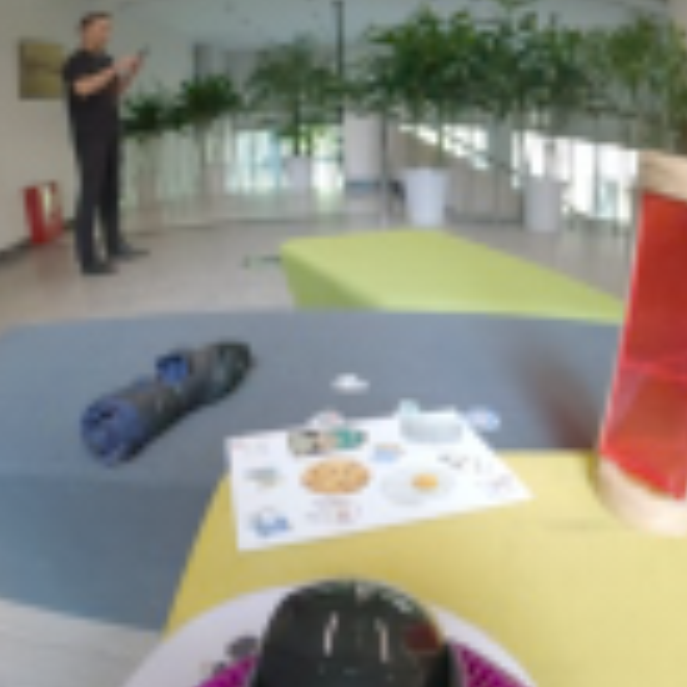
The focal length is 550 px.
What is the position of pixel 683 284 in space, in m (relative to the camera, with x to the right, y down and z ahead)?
(0.216, -0.048, 0.300)

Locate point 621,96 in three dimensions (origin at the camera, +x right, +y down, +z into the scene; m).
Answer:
(2.070, -1.982, 3.449)

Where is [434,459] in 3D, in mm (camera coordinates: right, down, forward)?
(74, 92, 431)

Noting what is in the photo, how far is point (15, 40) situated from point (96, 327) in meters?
5.069

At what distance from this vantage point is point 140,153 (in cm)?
575.2

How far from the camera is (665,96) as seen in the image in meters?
3.432

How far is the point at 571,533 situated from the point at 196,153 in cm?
621.8

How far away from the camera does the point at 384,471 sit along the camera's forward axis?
0.417 m

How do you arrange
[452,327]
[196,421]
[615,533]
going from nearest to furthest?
[615,533], [196,421], [452,327]

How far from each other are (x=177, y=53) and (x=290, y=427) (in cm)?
703.3

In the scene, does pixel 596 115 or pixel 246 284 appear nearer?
pixel 246 284

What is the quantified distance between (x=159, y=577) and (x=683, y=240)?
0.662 meters

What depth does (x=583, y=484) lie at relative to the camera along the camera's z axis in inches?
15.51

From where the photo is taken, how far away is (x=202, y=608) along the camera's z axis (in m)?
0.293

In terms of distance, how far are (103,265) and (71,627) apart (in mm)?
2806

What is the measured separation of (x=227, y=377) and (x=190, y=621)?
381mm

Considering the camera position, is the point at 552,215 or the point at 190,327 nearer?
the point at 190,327

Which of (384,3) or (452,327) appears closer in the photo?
(452,327)

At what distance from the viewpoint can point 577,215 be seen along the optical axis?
4773 millimetres

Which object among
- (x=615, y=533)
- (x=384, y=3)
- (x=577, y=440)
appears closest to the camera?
(x=615, y=533)

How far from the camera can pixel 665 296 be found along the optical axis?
315 millimetres

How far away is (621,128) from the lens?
13.597 feet

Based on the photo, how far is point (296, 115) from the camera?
571.9 centimetres
